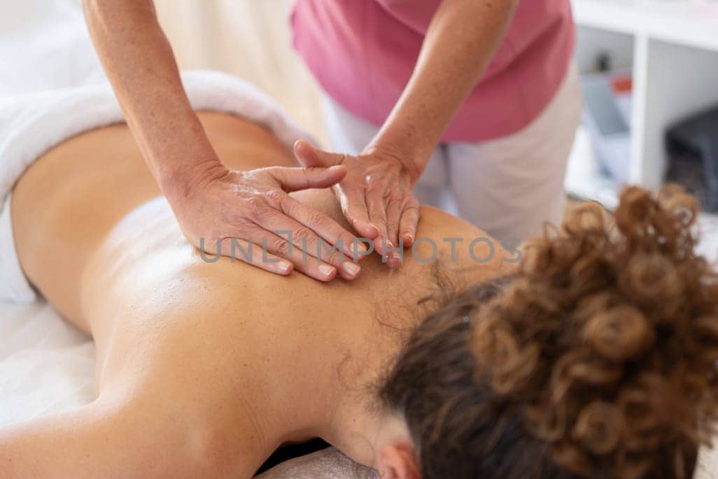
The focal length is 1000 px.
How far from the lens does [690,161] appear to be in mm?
2488

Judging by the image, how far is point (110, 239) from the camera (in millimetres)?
1448

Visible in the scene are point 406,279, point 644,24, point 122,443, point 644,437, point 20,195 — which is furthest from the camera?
point 644,24

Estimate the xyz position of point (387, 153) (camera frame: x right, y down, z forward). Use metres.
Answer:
(0.04, -0.11, 1.31)

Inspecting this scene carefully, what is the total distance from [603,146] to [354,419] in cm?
183

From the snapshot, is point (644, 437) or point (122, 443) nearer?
point (644, 437)

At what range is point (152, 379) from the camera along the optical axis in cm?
105

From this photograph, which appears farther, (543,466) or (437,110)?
(437,110)

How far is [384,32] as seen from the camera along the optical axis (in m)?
1.69

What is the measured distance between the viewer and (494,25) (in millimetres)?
1438

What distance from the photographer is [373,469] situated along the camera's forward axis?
1.17 m

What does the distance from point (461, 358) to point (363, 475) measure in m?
0.30

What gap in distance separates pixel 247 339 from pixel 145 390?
0.13 meters

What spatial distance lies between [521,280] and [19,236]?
1019 millimetres

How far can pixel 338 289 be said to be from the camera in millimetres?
1170

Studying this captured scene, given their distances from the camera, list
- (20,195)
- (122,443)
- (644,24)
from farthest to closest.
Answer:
1. (644,24)
2. (20,195)
3. (122,443)

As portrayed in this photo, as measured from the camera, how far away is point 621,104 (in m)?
2.77

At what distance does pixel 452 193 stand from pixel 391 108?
0.22m

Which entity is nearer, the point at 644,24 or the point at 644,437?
the point at 644,437

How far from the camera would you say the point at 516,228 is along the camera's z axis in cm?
182

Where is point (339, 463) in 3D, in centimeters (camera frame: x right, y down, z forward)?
(-2, 26, 118)

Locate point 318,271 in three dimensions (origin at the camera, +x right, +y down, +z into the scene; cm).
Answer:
(-5, 4, 116)

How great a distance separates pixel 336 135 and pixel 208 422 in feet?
3.21
